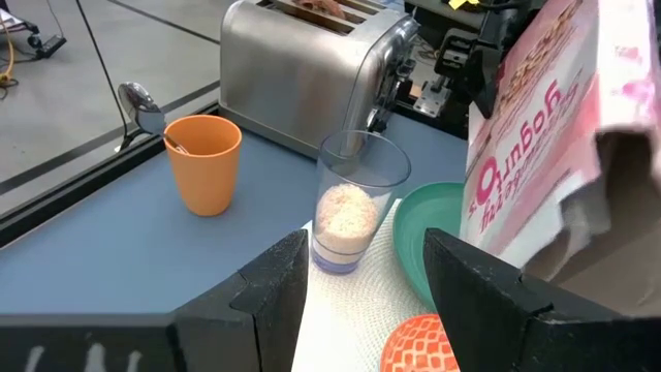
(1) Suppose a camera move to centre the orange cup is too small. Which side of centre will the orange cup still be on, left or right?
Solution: left
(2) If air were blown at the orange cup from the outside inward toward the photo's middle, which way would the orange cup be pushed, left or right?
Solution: right
